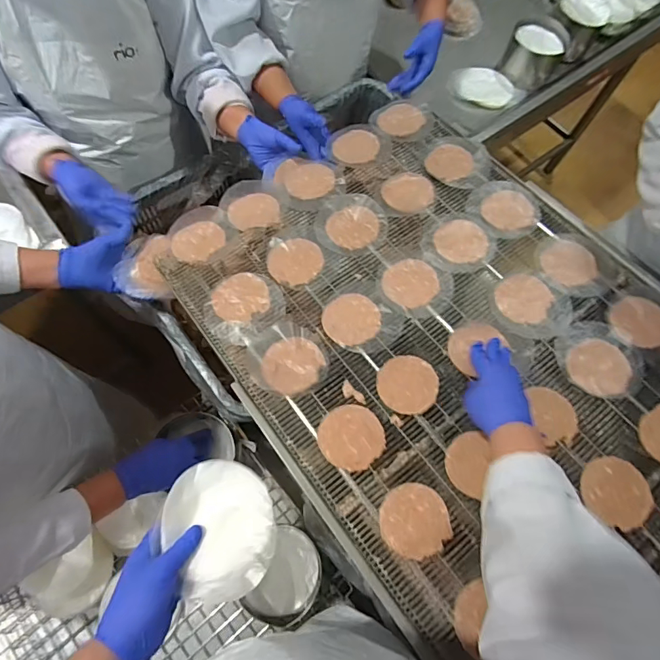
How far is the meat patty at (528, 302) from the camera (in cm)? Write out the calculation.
Endpoints: (494, 298), (554, 298)
Real size ≈ 9.4 cm
Size in the image = 554 − 494 = 60 px
Focal length ≈ 450 px
Depth = focal length × real size ÷ size in the image = 450 × 9.4 ÷ 60 = 70.5 cm
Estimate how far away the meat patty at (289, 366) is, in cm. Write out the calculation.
Endpoints: (260, 364), (326, 364)
Real size ≈ 9.6 cm
Size in the image = 326 − 260 = 66 px
Depth = focal length × real size ÷ size in the image = 450 × 9.6 ÷ 66 = 65.5 cm
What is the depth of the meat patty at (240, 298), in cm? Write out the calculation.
Endpoints: (210, 298), (270, 298)
Real size ≈ 9.4 cm
Size in the image = 270 − 210 = 60 px
Depth = focal length × real size ÷ size in the image = 450 × 9.4 ÷ 60 = 70.5 cm
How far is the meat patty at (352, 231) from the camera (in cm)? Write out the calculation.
Endpoints: (325, 228), (380, 228)
Real size ≈ 9.4 cm
Size in the image = 380 − 325 = 55 px
Depth = focal length × real size ÷ size in the image = 450 × 9.4 ÷ 55 = 76.9 cm
